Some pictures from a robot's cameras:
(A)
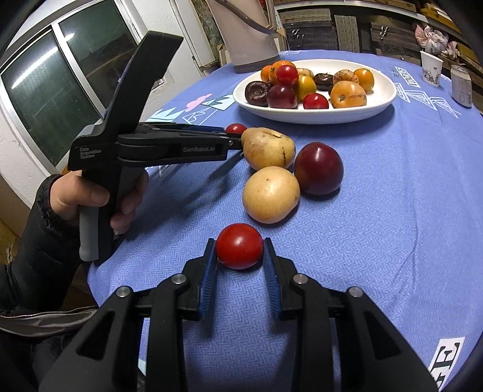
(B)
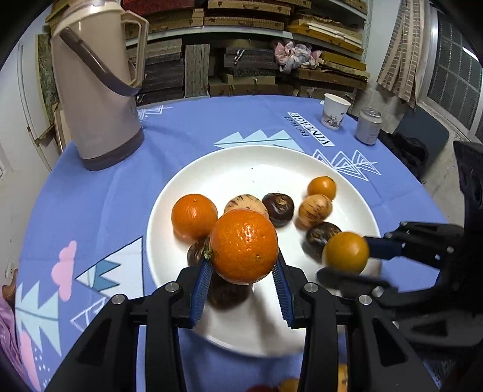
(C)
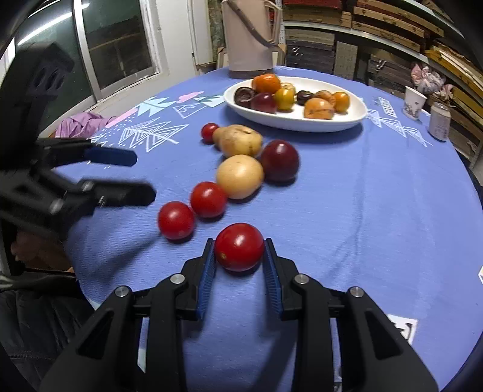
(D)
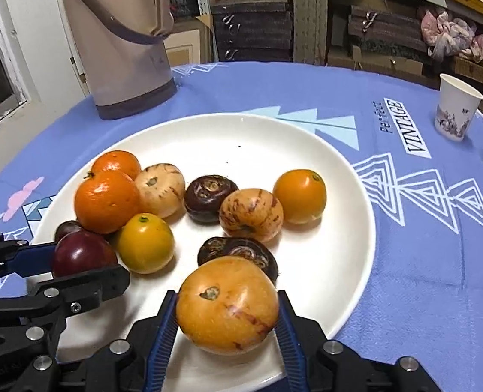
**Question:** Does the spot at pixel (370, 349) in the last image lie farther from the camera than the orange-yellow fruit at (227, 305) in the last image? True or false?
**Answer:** True

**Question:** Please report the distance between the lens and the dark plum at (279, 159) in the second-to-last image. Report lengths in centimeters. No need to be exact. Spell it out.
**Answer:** Sixteen centimetres

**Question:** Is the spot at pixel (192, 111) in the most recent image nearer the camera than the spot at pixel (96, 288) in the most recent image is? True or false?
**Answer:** False

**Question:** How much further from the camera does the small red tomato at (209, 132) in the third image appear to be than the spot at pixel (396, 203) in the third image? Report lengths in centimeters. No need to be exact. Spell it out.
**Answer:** Nine centimetres

